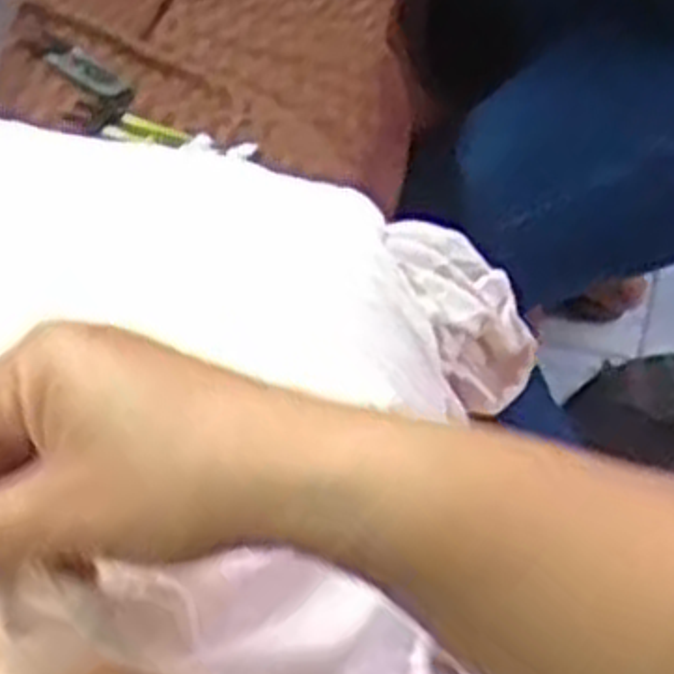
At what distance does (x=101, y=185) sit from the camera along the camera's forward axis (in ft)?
1.905

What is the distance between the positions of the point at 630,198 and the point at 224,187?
555 millimetres

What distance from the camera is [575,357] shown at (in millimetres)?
1678

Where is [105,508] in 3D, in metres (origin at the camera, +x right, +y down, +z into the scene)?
(-0.056, 0.042, 0.334)

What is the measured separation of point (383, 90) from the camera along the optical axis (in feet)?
2.714

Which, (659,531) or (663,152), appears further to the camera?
(663,152)

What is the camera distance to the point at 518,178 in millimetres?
1123

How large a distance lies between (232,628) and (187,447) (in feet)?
0.380

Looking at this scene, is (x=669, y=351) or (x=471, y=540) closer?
(x=471, y=540)

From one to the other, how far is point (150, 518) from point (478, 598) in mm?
82

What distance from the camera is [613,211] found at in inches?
42.69

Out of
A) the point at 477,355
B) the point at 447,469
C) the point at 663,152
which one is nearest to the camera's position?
the point at 447,469

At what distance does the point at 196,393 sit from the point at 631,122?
76.9 centimetres

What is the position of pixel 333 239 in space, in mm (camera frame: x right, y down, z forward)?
(-1, -41, 588)

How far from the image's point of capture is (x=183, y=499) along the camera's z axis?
1.083ft

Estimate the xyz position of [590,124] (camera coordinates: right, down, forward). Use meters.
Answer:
(0.197, -0.165, 1.059)

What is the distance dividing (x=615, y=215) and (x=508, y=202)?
0.095 meters

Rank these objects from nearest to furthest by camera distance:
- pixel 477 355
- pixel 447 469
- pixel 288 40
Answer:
pixel 447 469
pixel 477 355
pixel 288 40

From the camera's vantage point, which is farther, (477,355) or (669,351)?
(669,351)

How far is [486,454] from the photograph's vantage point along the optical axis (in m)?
0.318

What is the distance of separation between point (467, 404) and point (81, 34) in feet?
1.087

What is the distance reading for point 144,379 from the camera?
340 mm

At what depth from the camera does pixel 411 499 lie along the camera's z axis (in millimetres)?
318
